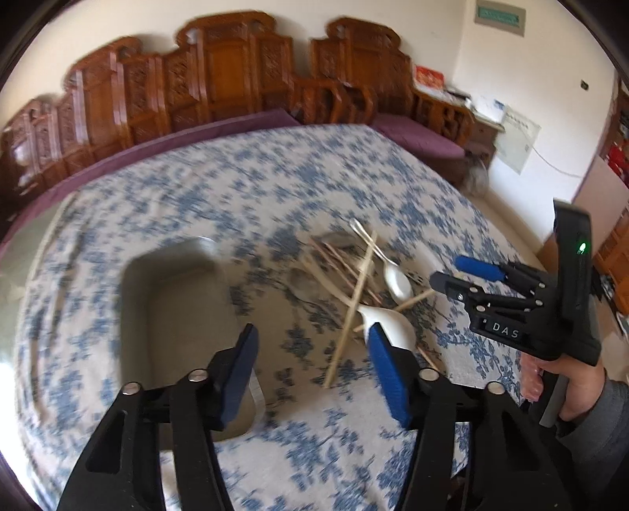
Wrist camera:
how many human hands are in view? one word One
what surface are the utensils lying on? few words table with a floral cloth
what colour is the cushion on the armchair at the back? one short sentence The armchair cushion is purple.
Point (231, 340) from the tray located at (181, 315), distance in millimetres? approximately 70 mm
